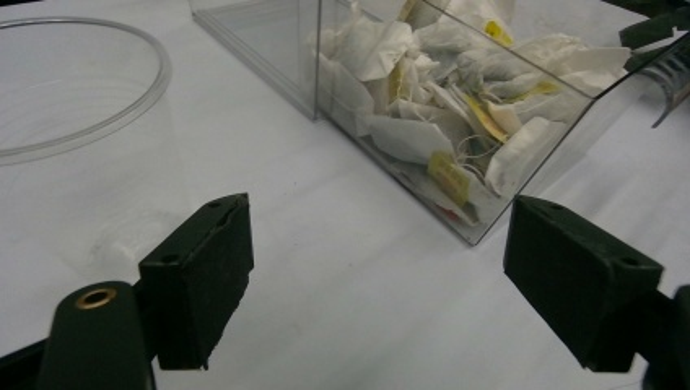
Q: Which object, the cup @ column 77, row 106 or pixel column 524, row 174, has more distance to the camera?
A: pixel column 524, row 174
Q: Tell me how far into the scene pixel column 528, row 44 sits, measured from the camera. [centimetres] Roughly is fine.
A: 23
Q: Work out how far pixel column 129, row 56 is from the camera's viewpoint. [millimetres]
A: 130
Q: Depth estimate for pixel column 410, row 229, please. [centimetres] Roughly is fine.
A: 20
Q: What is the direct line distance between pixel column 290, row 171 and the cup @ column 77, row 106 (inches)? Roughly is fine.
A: 4
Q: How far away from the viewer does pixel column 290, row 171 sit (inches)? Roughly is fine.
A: 8
